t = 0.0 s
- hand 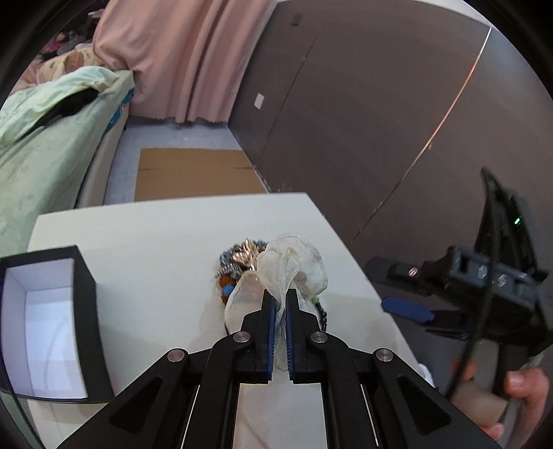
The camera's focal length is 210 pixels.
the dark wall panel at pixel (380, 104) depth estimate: 52.9cm.
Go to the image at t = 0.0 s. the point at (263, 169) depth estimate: 115.1cm.
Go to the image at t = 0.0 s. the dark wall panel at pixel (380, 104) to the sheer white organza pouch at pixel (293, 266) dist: 68.4cm.
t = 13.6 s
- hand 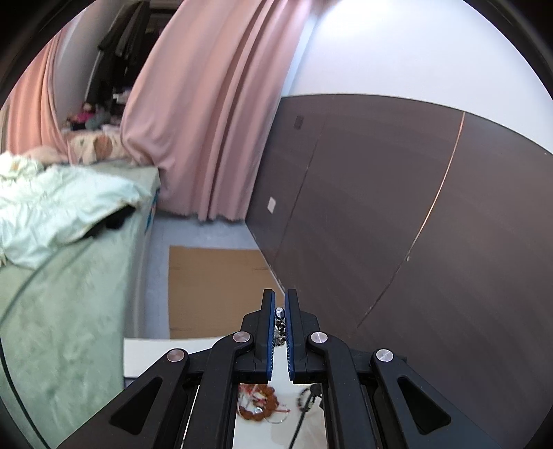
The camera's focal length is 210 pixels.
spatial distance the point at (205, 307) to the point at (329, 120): 118.6cm.
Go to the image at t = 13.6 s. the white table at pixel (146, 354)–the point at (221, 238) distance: 133.9cm.
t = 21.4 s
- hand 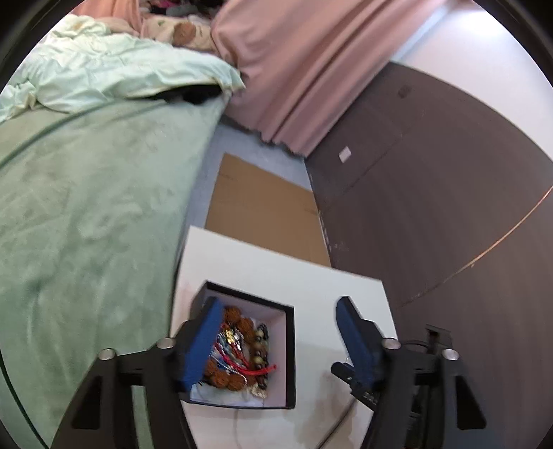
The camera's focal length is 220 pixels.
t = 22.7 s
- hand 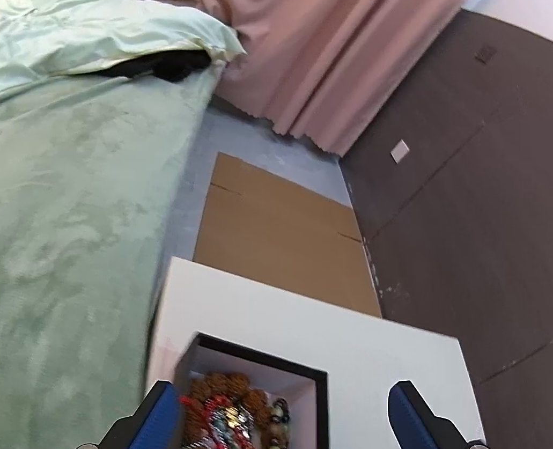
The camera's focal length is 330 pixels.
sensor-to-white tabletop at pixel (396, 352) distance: 36.4cm.
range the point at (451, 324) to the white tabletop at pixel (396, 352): 60.5cm.
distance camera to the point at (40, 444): 13.9cm.
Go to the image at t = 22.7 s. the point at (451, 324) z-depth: 83.4cm.
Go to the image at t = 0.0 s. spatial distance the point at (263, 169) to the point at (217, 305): 106.3cm.
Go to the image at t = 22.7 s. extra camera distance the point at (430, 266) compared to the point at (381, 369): 66.9cm.
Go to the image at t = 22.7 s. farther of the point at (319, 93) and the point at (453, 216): The point at (319, 93).
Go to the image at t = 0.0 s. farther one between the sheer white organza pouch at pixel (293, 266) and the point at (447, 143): The point at (447, 143).
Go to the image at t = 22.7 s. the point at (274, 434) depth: 19.0cm.
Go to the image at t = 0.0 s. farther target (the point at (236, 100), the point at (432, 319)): The point at (236, 100).
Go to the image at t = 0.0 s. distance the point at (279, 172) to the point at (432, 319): 98.1cm.
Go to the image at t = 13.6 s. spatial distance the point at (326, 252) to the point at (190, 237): 102.8cm.
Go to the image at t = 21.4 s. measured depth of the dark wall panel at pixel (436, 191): 72.8cm.
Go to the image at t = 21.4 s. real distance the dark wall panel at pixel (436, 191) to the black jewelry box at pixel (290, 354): 88.3cm.
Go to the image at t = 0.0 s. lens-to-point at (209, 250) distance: 22.8cm.
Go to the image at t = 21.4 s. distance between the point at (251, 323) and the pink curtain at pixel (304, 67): 152.4cm.
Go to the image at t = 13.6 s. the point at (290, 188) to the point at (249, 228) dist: 69.6cm.
